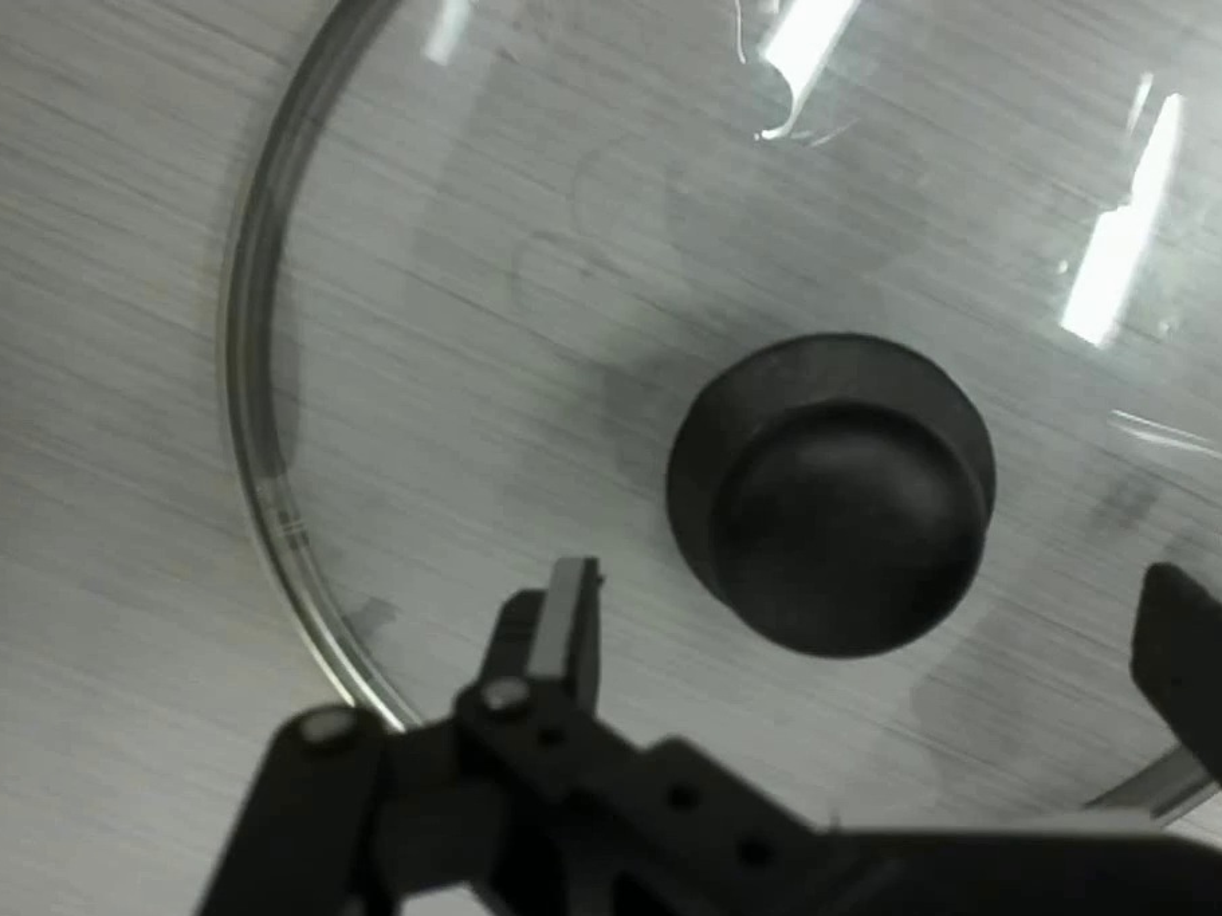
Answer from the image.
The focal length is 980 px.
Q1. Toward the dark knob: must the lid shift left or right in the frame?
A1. left

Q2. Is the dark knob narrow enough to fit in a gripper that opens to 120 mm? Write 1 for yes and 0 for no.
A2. 1

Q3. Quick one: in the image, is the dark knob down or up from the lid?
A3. down

